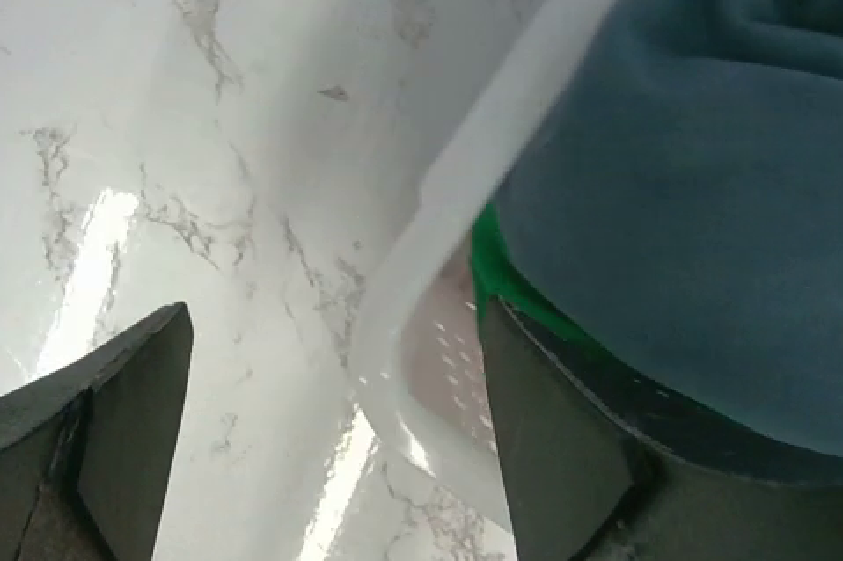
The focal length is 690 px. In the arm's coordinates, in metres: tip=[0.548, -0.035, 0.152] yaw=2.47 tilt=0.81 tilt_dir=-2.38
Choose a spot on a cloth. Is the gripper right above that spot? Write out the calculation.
Cloth: pixel (696, 206)
Spot straight below the gripper: (289, 255)
Gap right in the image ~ 0.080 m
Gap up in the image ~ 0.024 m
Image right, in the arm's axes = (cos(yaw), sin(yaw)) = (cos(2.47), sin(2.47)) = (-0.783, 0.622)
Image up, in the arm's axes = (-sin(yaw), cos(yaw)) = (-0.622, -0.783)
Move = gap right * image right + gap up * image up = 0.080 * (-0.783, 0.622) + 0.024 * (-0.622, -0.783) = (-0.078, 0.031) m
Target = tip + move = (0.548, -0.035) + (-0.078, 0.031) = (0.470, -0.004) m
Distance to move = sqrt((-0.078)**2 + 0.031**2) = 0.084 m
Lined up (within 0.02 m)? 0.084 >= 0.02, so no
